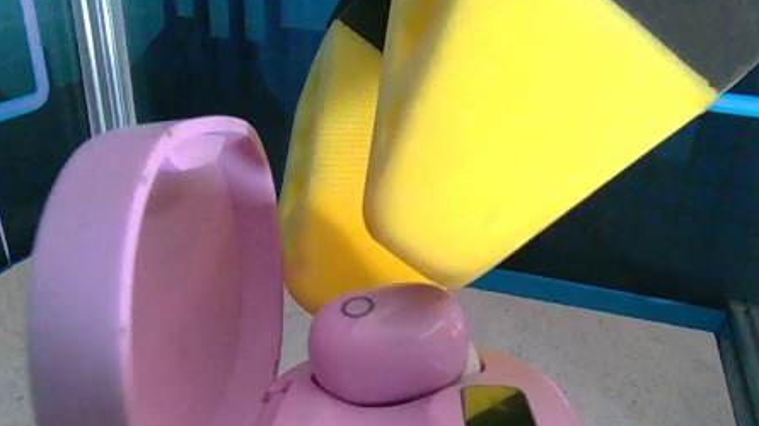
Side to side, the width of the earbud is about 2 centimetres.
